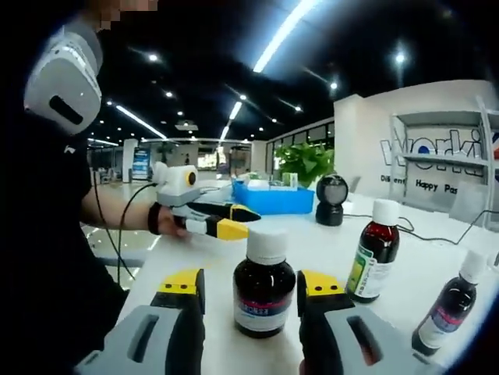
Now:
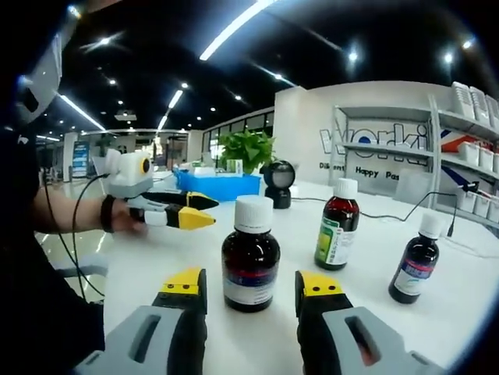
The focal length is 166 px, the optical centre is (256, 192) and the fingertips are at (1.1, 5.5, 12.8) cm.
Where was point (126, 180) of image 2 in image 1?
[172, 191]
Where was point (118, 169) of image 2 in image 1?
[166, 180]
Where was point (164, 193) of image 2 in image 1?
[208, 204]
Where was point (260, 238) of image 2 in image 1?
[273, 270]
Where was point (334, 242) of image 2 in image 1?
[365, 273]
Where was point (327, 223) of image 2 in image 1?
[361, 251]
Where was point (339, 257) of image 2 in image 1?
[369, 290]
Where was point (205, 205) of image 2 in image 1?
[247, 218]
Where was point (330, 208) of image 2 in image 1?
[368, 233]
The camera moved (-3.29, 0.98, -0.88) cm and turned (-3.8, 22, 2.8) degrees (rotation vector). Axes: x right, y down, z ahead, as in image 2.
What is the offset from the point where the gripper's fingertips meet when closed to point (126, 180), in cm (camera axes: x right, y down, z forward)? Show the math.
In image 1: (172, 191)
Lens distortion: too large to triangulate
Estimated depth ~ 18.8 cm
Right of the camera ~ -19.0 cm
Down from the camera ~ -1.7 cm
From the fingertips = (right, down, depth) - fingertips = (-19.0, -1.7, 18.8) - (1.1, 5.5, 12.8) = (-20.1, -7.2, 6.0) cm
If I closed now, would that point be between the fingertips? no
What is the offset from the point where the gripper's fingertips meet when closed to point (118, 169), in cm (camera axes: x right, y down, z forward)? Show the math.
In image 1: (166, 180)
Lens distortion: too large to triangulate
Estimated depth ~ 18.7 cm
Right of the camera ~ -21.1 cm
Down from the camera ~ -3.6 cm
From the fingertips = (right, down, depth) - fingertips = (-21.1, -3.6, 18.7) - (1.1, 5.5, 12.8) = (-22.2, -9.1, 5.9) cm
If I closed now, would that point be between the fingertips? no
